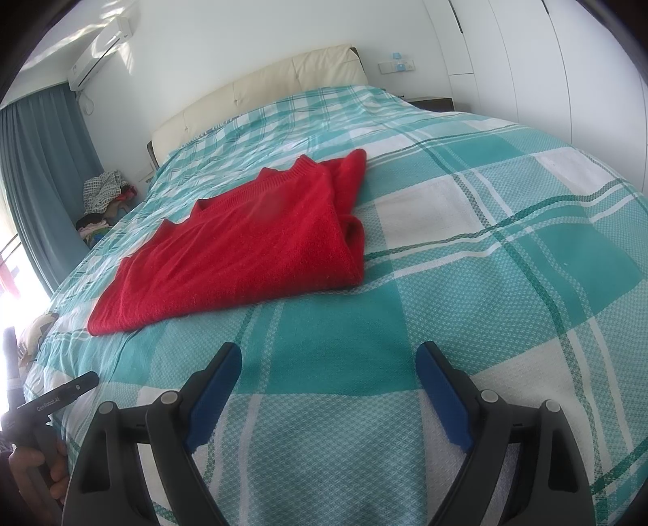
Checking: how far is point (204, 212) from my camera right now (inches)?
13.0
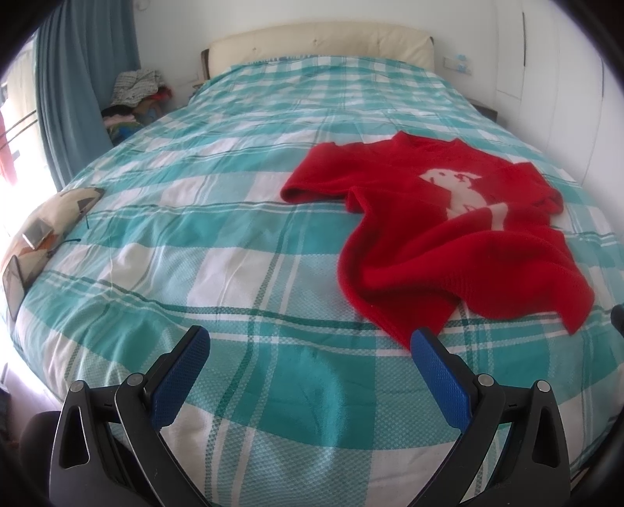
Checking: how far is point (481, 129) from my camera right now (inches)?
20.0
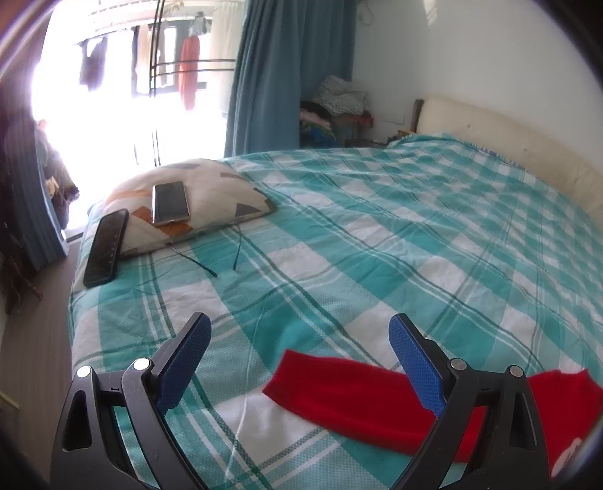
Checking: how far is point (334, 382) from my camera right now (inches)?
7.9
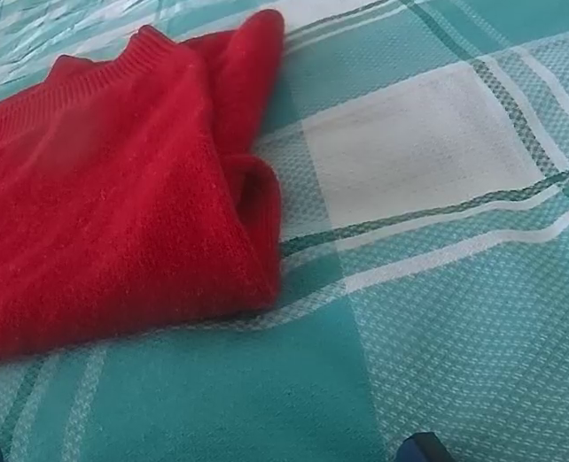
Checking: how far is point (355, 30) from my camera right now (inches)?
10.6
